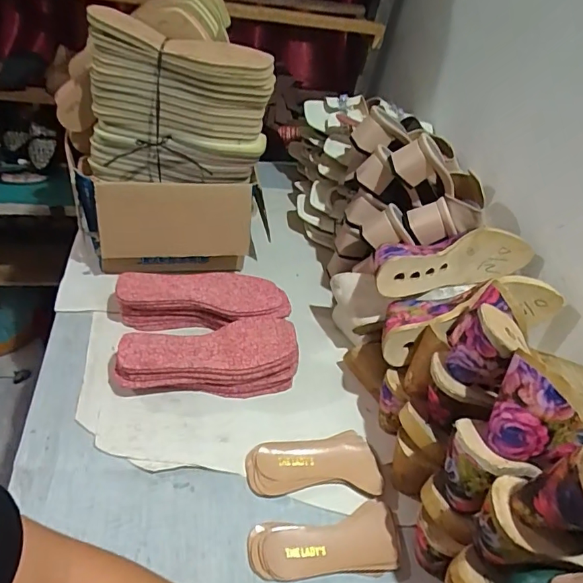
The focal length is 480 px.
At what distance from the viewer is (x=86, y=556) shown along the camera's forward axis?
0.316 metres

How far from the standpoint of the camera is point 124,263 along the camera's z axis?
2.477 feet

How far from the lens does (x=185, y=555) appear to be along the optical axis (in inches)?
19.96

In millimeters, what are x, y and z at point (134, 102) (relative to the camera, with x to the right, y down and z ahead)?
(-209, -251, 619)

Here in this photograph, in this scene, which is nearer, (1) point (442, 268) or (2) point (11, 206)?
(1) point (442, 268)

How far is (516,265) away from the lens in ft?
2.245

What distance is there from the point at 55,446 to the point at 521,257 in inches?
25.85

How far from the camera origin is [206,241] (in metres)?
0.741

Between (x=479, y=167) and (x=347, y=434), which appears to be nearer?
(x=347, y=434)

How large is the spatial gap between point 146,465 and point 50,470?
10.7cm

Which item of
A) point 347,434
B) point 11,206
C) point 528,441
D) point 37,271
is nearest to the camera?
point 528,441

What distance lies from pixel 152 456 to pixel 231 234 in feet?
1.116

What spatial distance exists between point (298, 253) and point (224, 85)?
1.316 feet

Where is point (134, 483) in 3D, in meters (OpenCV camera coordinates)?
(-0.183, 0.223, 0.557)

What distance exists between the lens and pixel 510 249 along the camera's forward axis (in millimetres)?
673

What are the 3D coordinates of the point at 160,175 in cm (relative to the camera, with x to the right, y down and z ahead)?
(-19.5, -17.3, 69.7)

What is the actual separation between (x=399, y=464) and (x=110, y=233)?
0.506 m

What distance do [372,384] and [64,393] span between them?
419 millimetres

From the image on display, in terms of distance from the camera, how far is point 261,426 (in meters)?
0.636

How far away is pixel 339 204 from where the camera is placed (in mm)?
887

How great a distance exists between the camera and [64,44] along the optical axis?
3.208 feet

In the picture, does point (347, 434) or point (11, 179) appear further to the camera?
point (11, 179)

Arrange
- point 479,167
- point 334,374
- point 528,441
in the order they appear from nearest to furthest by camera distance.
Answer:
point 528,441
point 334,374
point 479,167
